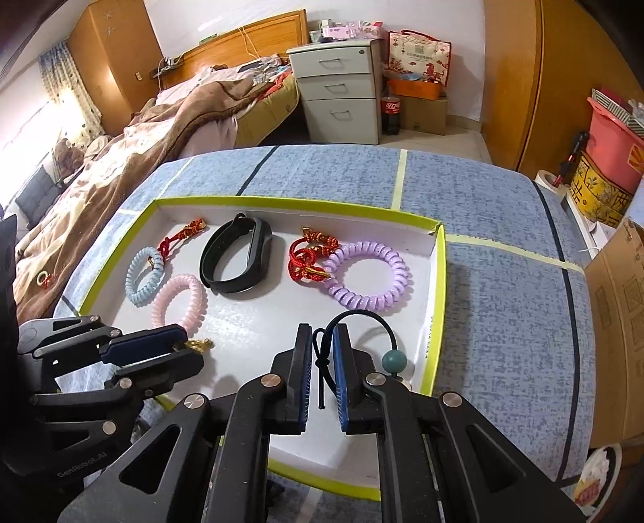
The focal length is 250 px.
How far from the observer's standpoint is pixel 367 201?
0.646ft

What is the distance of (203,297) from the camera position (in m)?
0.170

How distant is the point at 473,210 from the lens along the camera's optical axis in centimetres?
17.3

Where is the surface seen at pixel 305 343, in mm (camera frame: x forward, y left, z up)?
(100, 6, -30)

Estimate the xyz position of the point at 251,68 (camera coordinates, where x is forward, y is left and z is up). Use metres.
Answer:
(1.050, 0.404, 1.186)

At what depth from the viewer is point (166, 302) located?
6.75 inches

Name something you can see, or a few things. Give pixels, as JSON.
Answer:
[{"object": "black hair tie", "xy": [358, 322]}]

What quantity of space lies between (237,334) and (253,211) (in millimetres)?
94

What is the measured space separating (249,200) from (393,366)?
15.2cm

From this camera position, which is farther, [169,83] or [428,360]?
[169,83]

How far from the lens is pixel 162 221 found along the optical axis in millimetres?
235

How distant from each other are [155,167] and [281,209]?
0.612 metres

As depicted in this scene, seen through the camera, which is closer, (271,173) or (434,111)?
(271,173)

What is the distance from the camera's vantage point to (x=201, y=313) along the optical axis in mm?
163

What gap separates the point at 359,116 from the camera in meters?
1.060

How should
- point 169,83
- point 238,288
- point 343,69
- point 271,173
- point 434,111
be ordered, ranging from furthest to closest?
point 169,83 → point 434,111 → point 343,69 → point 271,173 → point 238,288

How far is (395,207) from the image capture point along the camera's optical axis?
0.188m

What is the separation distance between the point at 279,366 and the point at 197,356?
62mm
